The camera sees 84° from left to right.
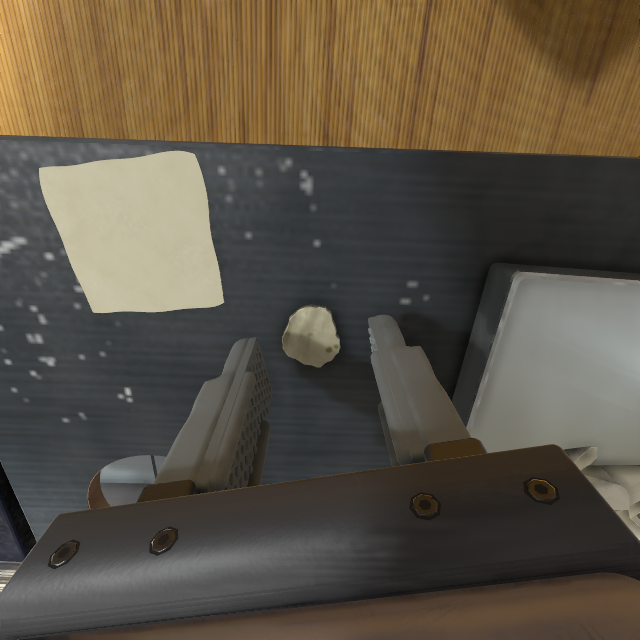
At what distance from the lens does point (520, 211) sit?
157 mm

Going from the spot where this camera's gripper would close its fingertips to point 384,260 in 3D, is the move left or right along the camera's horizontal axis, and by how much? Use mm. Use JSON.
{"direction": "right", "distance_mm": 31}

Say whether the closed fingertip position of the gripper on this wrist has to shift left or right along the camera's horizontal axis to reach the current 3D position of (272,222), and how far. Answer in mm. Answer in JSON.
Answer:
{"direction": "left", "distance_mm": 20}

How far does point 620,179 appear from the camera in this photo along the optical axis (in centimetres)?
15.2

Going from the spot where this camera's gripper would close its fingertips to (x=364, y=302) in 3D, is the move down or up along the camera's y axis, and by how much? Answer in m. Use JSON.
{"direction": "up", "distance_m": 0.024}

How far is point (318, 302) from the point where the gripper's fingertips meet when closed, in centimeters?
3.2

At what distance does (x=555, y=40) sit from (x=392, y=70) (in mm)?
159

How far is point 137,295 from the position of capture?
0.558ft

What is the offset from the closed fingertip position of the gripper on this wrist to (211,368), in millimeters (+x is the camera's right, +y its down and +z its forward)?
(-57, 11, 36)

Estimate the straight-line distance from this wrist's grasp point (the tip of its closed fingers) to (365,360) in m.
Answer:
0.043

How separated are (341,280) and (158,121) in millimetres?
328

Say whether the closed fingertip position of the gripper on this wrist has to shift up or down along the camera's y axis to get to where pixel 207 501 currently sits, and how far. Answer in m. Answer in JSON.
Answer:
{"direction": "down", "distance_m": 0.018}

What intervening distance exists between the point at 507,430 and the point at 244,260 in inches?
6.96

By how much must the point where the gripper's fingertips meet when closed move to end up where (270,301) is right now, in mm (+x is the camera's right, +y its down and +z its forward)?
(-23, -24, 20)

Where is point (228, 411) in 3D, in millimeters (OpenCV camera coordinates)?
(-27, 27, 105)

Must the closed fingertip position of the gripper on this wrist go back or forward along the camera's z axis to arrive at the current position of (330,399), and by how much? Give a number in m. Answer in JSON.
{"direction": "forward", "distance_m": 0.045}

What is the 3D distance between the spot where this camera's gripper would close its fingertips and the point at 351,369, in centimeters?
4.3

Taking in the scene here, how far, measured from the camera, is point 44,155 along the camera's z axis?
0.145m

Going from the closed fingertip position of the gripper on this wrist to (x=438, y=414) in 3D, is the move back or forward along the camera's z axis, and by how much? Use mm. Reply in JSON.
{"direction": "back", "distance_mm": 67}

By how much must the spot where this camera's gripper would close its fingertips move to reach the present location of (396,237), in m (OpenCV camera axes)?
(0.036, -0.053, 0.008)
